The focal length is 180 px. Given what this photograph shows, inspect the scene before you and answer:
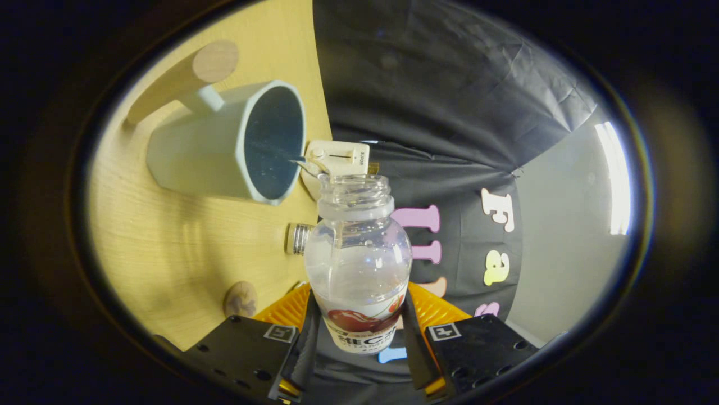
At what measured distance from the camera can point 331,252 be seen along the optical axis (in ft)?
0.300

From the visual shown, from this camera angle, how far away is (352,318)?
0.092m

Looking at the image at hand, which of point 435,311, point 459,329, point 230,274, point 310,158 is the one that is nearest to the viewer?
point 459,329

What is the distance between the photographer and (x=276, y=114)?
0.103 meters

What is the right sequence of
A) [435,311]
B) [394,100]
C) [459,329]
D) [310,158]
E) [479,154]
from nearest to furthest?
1. [459,329]
2. [435,311]
3. [310,158]
4. [394,100]
5. [479,154]

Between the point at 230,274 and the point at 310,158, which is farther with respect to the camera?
the point at 310,158

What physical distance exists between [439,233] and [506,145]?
34.53 inches

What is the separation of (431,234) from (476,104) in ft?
2.801

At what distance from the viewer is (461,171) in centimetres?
114.1

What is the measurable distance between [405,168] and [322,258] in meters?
1.080

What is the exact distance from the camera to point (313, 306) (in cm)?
10.3

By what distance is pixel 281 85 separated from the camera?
0.073 metres

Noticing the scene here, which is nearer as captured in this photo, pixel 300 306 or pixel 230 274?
pixel 300 306

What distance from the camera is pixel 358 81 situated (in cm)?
66.6

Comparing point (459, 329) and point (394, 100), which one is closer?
point (459, 329)

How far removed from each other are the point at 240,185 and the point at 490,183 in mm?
1487

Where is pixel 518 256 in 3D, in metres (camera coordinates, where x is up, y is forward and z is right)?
(-0.383, 0.938, 1.112)

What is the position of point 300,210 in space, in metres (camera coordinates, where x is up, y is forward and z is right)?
(-0.003, 0.488, -0.176)

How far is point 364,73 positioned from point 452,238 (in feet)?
3.473

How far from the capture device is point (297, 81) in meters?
0.361

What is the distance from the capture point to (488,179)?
45.58 inches

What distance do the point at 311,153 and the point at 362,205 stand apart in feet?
1.432

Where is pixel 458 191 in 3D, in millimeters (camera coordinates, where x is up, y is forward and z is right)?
(134, 1064, 603)
